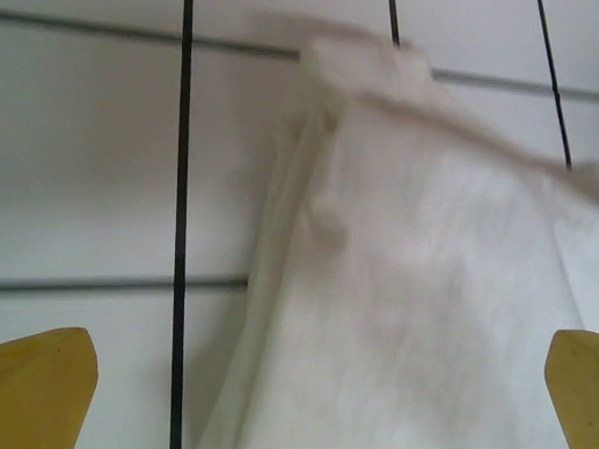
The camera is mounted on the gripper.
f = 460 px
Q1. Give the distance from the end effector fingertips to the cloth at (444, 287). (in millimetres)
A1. 86 mm

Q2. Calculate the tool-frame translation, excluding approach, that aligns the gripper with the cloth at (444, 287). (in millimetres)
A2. right 45 mm, down 35 mm

